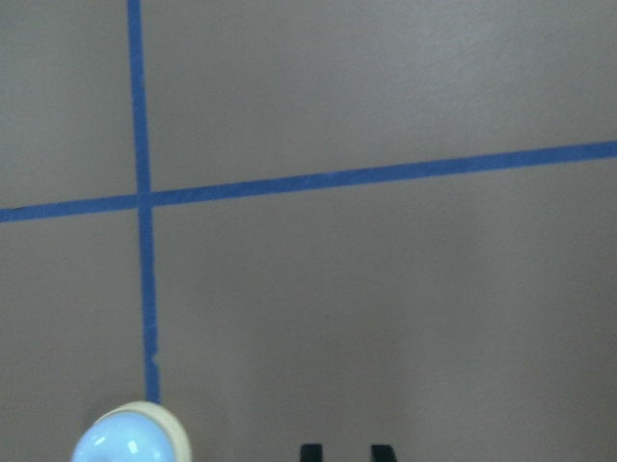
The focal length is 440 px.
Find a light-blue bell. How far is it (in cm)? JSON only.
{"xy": [140, 432], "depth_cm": 27.4}
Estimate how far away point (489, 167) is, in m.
0.270
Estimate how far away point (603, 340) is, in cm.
25.5
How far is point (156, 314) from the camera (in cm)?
28.9
